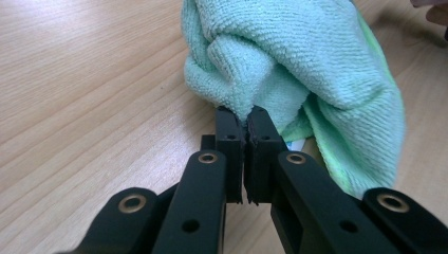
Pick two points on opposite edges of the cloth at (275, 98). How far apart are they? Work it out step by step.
Actual span: about 8.7 cm
Edge pixels: (206, 98), (402, 98)
Apparent span = 402 - 206 = 196 px
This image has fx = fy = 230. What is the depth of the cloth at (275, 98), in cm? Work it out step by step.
Depth = focal length * actual span / apparent span = 230 * 8.7 / 196 = 10.2 cm
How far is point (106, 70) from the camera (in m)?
0.14
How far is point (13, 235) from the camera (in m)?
0.10
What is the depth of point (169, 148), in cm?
12.5
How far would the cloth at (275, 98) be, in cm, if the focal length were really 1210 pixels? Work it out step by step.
Depth = focal length * actual span / apparent span = 1210 * 8.7 / 196 = 53.7 cm
